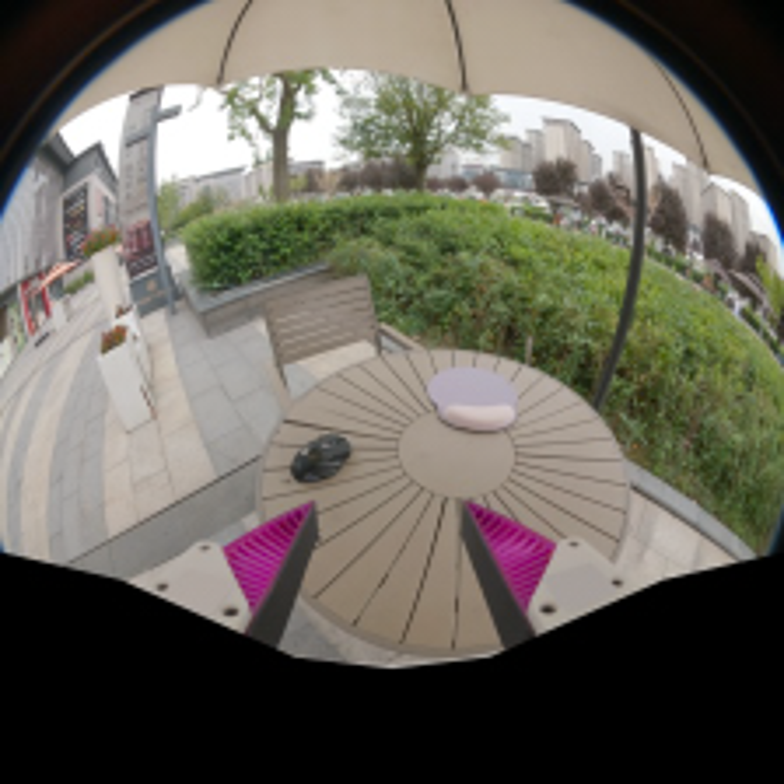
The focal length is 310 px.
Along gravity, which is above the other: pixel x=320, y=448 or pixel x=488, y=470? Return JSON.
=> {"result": "pixel x=320, y=448"}
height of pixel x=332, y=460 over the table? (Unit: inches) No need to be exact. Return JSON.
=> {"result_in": 1}
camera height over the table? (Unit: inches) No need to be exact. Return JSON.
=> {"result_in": 18}
